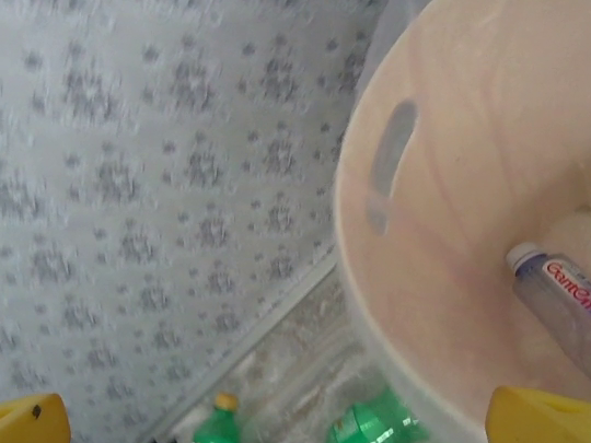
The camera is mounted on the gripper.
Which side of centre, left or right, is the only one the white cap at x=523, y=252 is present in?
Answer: right
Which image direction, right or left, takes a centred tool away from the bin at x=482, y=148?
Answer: left
